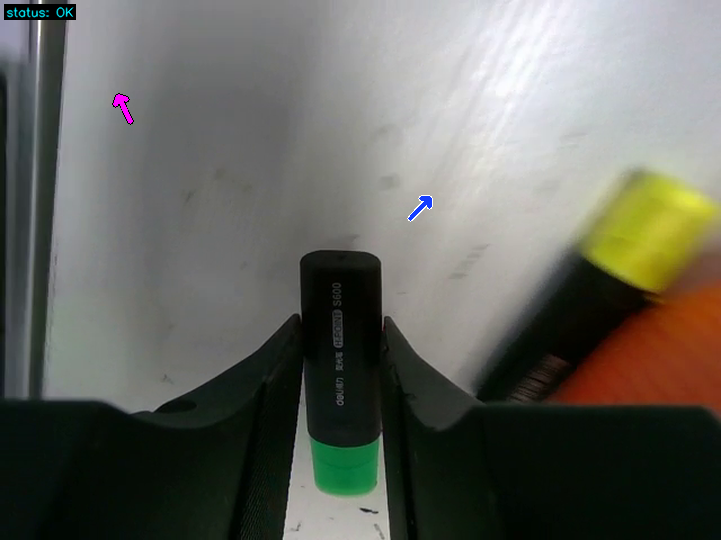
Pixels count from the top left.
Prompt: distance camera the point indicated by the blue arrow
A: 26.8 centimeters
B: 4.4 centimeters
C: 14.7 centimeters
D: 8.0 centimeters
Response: C

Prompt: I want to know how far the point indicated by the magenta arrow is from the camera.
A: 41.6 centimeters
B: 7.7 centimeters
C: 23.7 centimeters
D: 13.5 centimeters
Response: D

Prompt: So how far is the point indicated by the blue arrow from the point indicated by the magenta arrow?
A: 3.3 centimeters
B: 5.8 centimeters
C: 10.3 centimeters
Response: C

